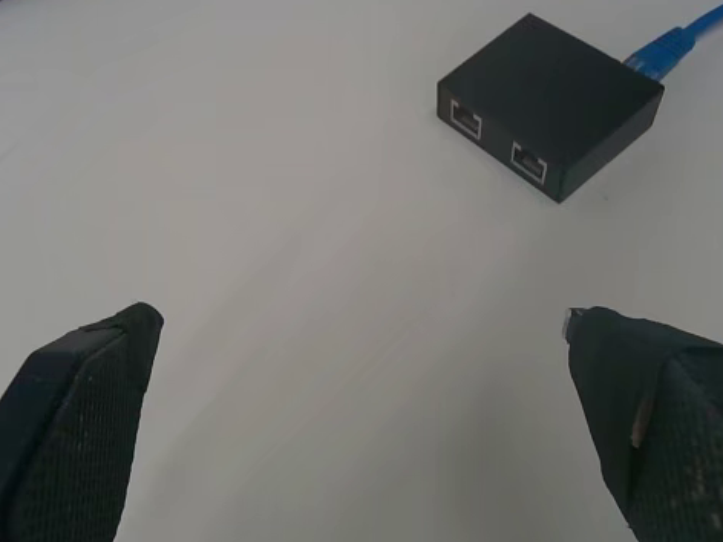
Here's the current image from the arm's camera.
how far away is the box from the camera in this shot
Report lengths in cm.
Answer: It's 19.4 centimetres away.
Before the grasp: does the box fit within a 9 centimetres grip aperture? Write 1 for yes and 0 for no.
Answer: 1
